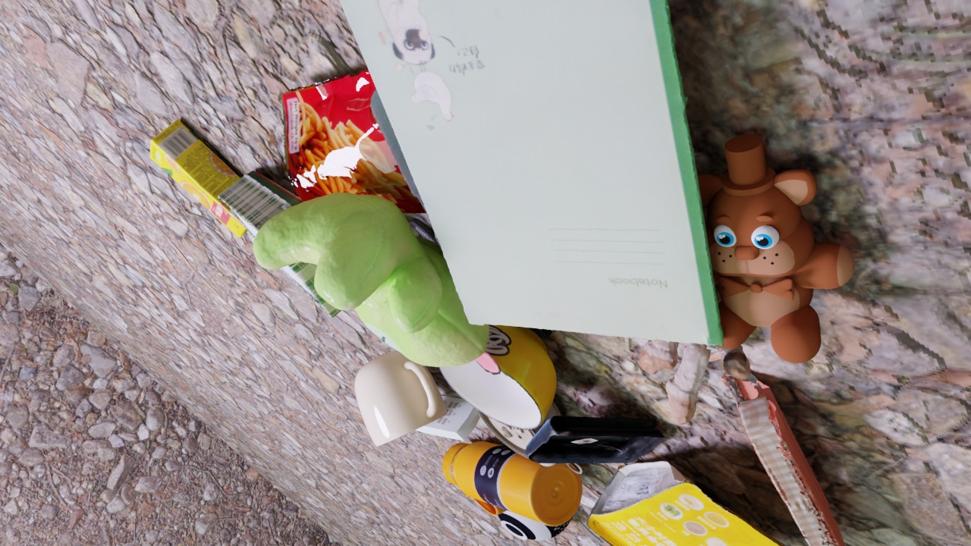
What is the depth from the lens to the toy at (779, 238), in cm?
39.4
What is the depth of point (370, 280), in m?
0.51
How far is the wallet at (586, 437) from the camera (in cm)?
67.6
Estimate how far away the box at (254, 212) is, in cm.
69.1
